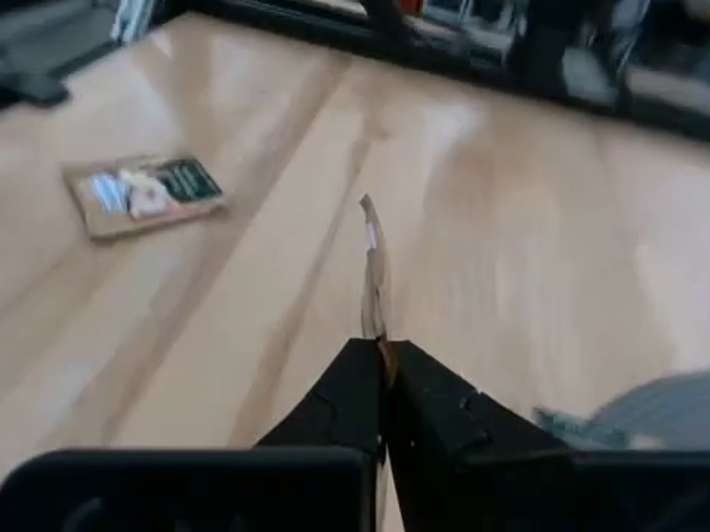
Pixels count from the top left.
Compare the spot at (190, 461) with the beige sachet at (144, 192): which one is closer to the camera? the spot at (190, 461)
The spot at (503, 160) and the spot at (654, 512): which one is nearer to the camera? the spot at (654, 512)
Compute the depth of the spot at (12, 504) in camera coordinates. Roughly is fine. about 35 millimeters
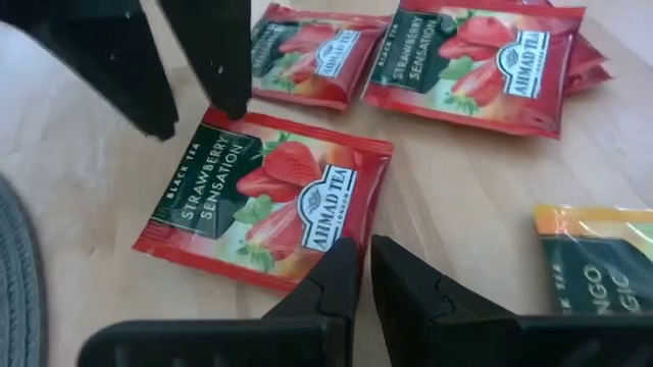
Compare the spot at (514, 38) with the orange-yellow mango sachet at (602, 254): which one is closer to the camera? the orange-yellow mango sachet at (602, 254)
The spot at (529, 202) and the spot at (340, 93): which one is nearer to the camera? the spot at (529, 202)
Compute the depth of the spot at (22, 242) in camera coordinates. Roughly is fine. about 133 millimeters
